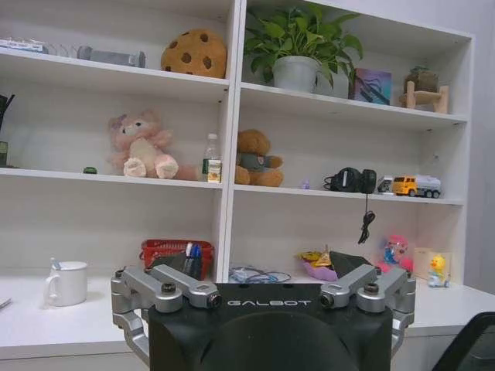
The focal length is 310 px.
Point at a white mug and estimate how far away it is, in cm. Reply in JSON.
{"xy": [66, 285], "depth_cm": 76.5}
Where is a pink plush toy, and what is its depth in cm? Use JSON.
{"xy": [140, 139], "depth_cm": 107.1}
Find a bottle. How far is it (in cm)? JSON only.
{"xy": [212, 162], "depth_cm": 104.3}
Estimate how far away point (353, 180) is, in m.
1.156
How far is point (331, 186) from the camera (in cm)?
123.4
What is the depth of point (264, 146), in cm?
119.0
